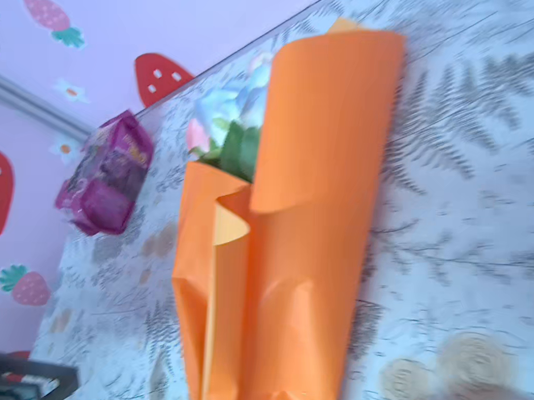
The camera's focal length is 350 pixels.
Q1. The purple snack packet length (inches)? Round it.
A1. Approximately 7 inches.

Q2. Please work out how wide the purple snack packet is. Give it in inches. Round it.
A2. Approximately 4 inches.

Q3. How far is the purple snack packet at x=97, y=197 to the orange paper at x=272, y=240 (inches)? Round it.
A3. Approximately 15 inches.

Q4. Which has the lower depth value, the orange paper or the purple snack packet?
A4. The orange paper.

